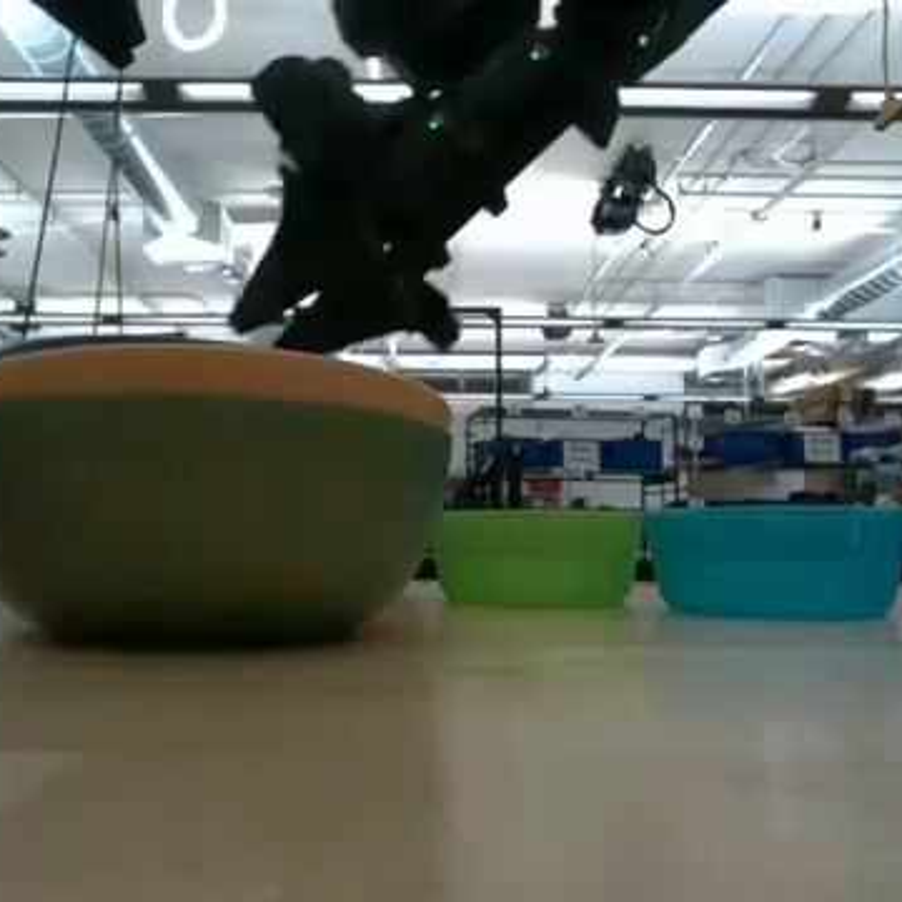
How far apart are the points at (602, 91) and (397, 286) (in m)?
0.139
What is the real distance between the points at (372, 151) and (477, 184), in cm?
8.0
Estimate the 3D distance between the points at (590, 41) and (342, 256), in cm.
16.9
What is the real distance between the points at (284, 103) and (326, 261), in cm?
6.9
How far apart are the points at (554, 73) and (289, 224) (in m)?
0.147
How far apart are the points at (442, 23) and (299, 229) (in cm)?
12.4
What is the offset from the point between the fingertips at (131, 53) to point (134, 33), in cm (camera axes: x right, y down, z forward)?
0.7, -0.1, -1.9
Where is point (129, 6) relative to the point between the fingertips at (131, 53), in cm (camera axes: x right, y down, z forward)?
0.7, -1.1, -2.4
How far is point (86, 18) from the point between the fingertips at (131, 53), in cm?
3.2
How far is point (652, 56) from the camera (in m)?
0.430
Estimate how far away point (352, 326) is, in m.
0.421
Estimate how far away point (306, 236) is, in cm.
38.5
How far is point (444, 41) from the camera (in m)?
0.409
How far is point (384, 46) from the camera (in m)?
0.422
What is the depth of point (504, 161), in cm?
39.9
